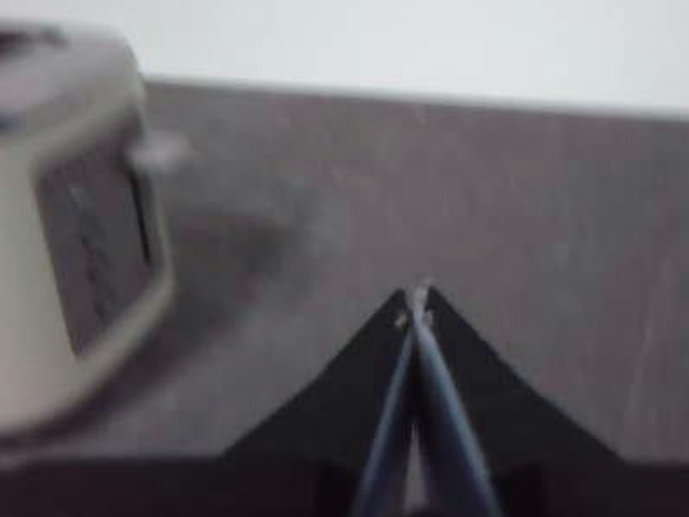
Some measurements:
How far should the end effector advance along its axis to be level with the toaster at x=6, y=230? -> 20.1 centimeters along the approach axis.
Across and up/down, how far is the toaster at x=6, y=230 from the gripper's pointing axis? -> Go 17.7 centimeters left and 8.0 centimeters down.
